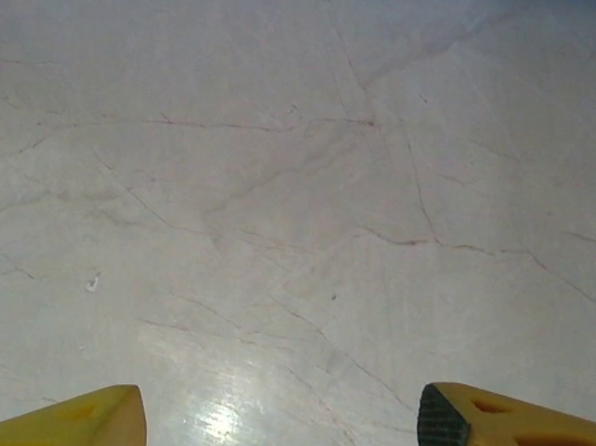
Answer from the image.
Question: What's the distance from my viewpoint to pixel <178, 136>, in metres? A rough figure will do. Format: JSON
Answer: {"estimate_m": 0.24}

Question: Give me the direct distance from pixel <178, 136> to pixel <215, 287>. (in metres) A rough figure will do. Format: JSON
Answer: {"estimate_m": 0.07}

Question: Can you tell how far pixel <314, 246> is from the camera, in metres? A rough figure will do. Format: JSON
Answer: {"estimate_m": 0.23}

Question: Next, the distance between pixel <413, 76> and pixel <153, 417>. (in metres) A rough figure will do. Format: JSON
Answer: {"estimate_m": 0.20}

Question: Guess how far pixel <198, 280> is from the lens. (in metres) A rough figure will do. Format: JSON
Answer: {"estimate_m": 0.24}

